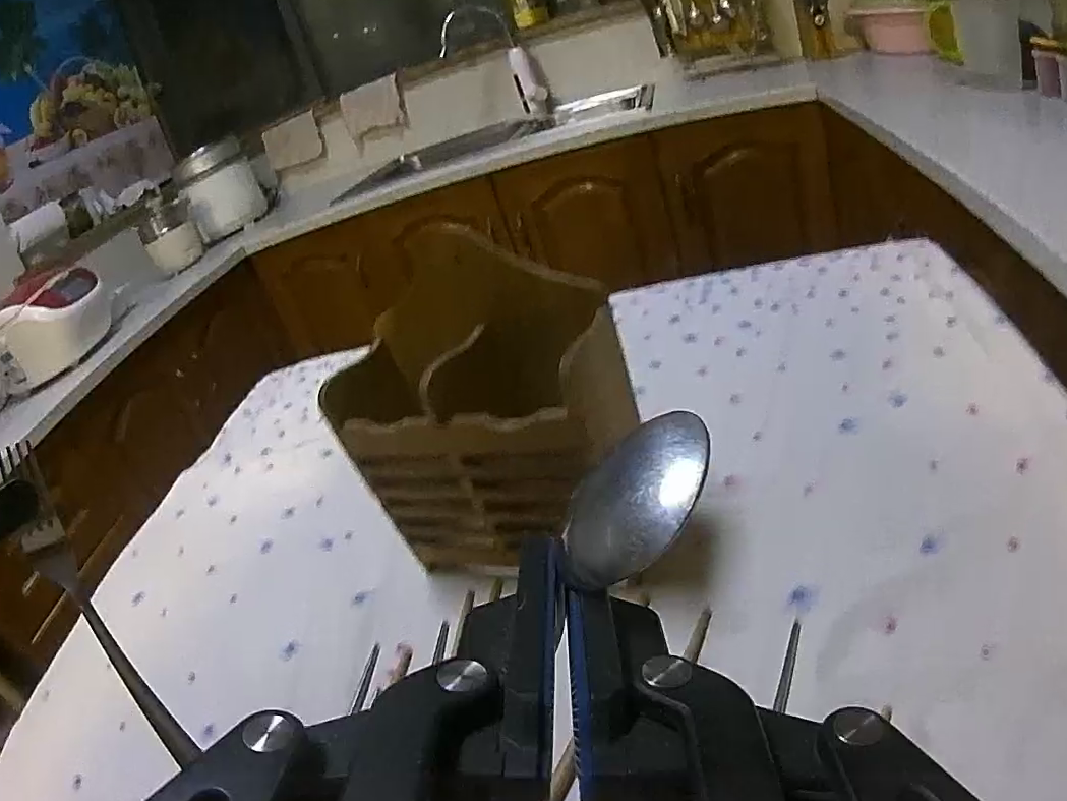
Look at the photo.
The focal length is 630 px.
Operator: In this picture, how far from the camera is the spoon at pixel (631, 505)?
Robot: The depth is 0.106 m.
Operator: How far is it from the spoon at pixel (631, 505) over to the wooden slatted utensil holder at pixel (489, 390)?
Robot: approx 0.214 m
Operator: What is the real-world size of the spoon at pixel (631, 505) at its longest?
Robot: It's 0.035 m long.
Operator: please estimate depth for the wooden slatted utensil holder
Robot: Somewhere near 0.314 m.
